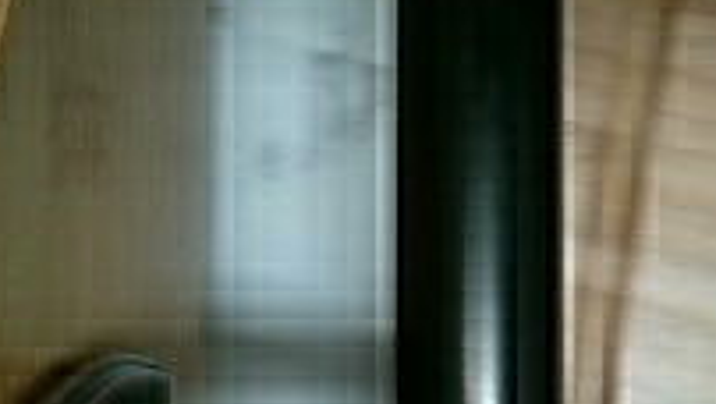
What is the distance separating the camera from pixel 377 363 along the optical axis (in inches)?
8.85

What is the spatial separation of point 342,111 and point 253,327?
4.8 cm

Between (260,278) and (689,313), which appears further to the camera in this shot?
(260,278)

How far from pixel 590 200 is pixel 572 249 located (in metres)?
0.01

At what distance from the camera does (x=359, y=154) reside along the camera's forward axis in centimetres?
22.6

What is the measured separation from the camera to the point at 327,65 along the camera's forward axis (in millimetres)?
227

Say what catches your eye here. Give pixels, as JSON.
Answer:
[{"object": "handle", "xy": [476, 132]}]

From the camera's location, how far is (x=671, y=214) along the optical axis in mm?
204

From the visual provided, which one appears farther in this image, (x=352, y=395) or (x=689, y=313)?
(x=352, y=395)

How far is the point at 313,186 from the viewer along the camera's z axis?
0.744ft

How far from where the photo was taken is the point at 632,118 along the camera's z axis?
205 mm

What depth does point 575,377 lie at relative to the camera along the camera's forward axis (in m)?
0.20

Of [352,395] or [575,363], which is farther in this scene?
[352,395]

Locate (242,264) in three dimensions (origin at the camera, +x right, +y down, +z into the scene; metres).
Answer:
(-0.023, 0.013, 0.228)

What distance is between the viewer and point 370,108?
8.89 inches

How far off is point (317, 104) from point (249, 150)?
17 millimetres

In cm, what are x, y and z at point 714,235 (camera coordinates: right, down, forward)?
(6.8, 0.7, 20.3)
